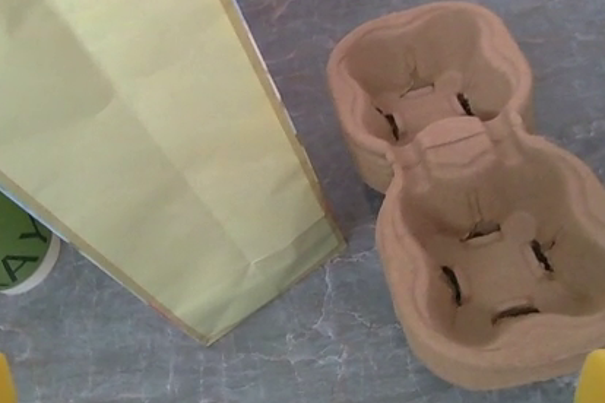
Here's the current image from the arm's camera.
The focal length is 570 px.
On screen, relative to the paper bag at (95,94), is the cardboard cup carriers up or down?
Down
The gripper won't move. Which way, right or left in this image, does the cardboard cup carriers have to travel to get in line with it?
Left
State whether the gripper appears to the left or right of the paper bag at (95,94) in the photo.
Right
